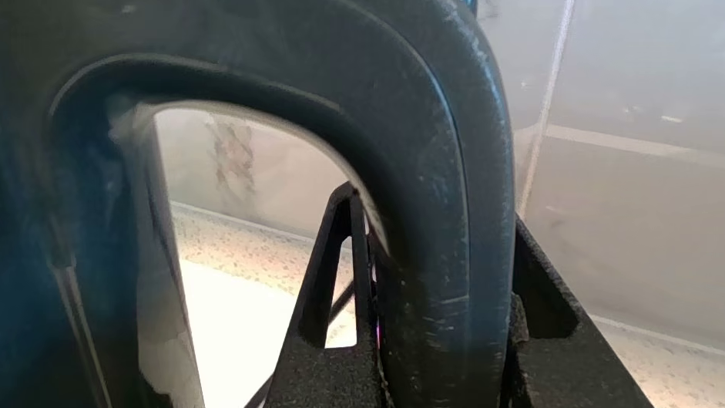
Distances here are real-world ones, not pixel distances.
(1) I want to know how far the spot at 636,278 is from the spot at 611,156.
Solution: 88 millimeters.
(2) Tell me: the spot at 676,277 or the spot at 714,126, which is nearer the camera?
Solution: The spot at 714,126.
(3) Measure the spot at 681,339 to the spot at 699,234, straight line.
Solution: 82 millimeters.
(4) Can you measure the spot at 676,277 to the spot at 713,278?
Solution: 20 millimeters.
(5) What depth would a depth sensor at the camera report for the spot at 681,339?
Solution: 320 millimeters.
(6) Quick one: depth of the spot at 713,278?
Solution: 294 millimeters.
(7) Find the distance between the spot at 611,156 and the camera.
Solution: 291 millimeters.
